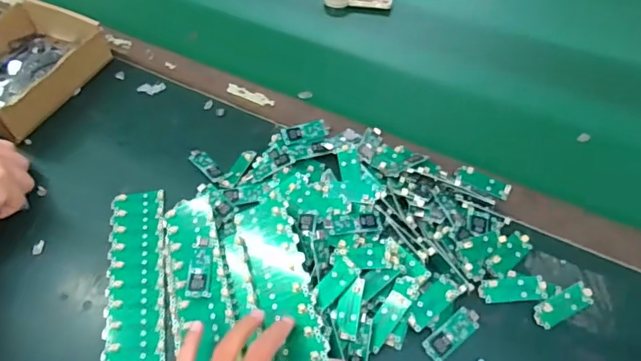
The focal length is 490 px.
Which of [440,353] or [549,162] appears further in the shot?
[549,162]

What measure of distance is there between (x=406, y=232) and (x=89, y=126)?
37.1 cm

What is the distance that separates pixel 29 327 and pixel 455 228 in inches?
14.81

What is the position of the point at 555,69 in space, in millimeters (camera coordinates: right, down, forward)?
(305, -145, 663)

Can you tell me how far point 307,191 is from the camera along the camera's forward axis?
18.28 inches

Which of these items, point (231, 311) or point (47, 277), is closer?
point (231, 311)

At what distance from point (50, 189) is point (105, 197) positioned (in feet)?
0.210

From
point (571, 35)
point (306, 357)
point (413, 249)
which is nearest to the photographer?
point (306, 357)

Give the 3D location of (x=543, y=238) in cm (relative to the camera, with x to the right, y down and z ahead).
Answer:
(19.5, 5.0, 44.9)

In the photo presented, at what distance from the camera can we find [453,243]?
425 mm

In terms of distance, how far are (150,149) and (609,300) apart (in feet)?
1.463

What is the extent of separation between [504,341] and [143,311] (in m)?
0.294

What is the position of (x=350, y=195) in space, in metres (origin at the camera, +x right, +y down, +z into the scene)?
(0.027, 0.014, 0.454)

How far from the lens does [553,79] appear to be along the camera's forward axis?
0.664m

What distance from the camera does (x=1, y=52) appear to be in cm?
59.0

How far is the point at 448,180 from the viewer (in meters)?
0.472

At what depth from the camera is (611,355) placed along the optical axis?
0.390m

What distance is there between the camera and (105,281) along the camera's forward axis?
1.405 feet

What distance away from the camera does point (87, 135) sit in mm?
534

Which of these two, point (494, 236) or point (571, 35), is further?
point (571, 35)

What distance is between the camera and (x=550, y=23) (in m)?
0.674

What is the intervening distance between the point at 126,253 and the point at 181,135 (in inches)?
5.75

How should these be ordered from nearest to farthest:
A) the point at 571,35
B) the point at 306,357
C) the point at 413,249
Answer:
the point at 306,357 → the point at 413,249 → the point at 571,35
